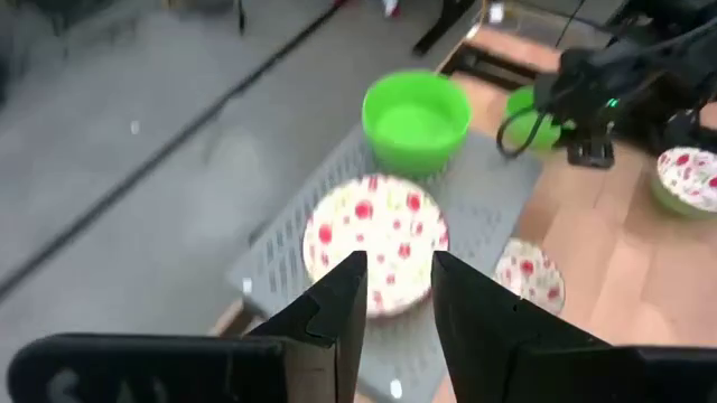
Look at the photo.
Depth-wise, along the approach, the green bowl at (417, 108) lies in front of the fingers by thirty-eight centimetres.
Relative to the end effector, the green bowl at (417, 108) falls on the right.
